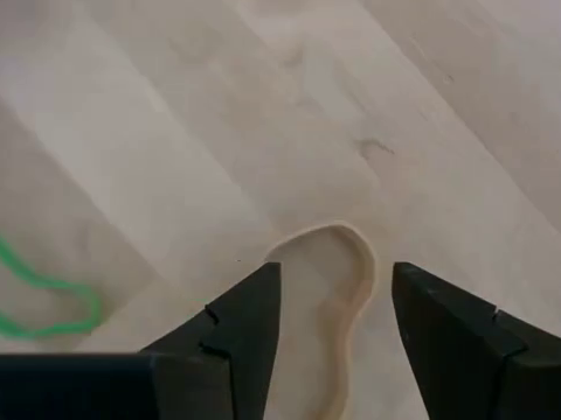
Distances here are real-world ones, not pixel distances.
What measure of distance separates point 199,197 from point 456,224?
0.109 meters

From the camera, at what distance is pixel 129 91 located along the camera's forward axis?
0.510ft

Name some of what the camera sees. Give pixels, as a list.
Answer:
- tan rubber band [334, 306]

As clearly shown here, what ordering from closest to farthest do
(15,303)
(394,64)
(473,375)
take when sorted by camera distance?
(473,375) → (15,303) → (394,64)

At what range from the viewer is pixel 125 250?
148 millimetres

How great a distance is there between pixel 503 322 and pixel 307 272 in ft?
0.296

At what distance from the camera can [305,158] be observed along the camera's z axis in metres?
0.158

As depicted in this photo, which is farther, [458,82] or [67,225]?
[458,82]

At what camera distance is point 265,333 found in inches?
3.24

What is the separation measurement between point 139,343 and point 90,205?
5.6cm

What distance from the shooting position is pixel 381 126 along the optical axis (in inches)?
6.40

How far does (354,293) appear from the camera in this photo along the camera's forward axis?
153 millimetres

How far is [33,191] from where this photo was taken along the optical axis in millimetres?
148

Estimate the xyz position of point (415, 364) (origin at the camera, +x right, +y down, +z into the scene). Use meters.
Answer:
(0.032, 0.037, 0.089)

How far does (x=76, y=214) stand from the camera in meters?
0.148

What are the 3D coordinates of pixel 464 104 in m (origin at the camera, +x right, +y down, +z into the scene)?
(0.083, -0.048, 0.167)

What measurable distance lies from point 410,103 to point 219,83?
0.274 feet

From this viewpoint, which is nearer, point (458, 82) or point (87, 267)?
point (87, 267)
